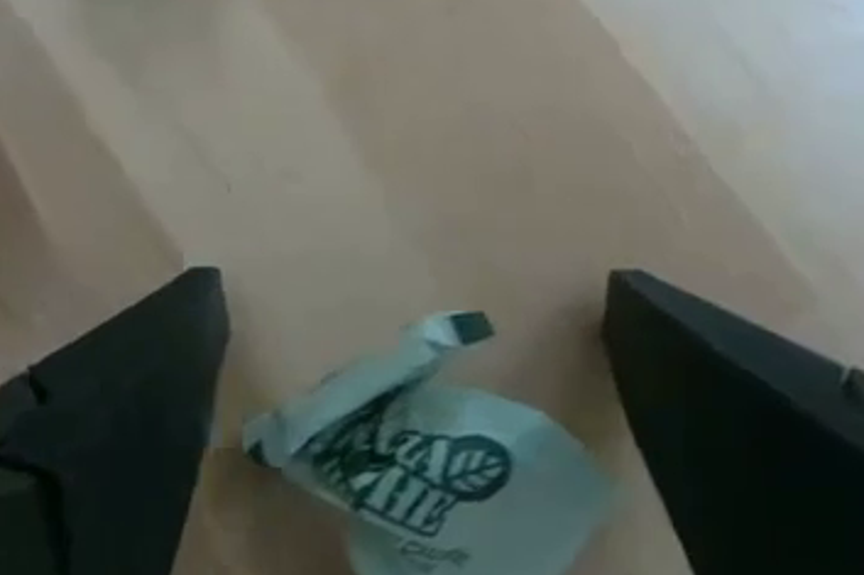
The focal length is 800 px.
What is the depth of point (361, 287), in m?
0.109
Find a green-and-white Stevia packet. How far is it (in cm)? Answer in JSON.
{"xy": [471, 488], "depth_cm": 10.0}
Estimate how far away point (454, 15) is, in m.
0.120
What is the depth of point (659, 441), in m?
0.097
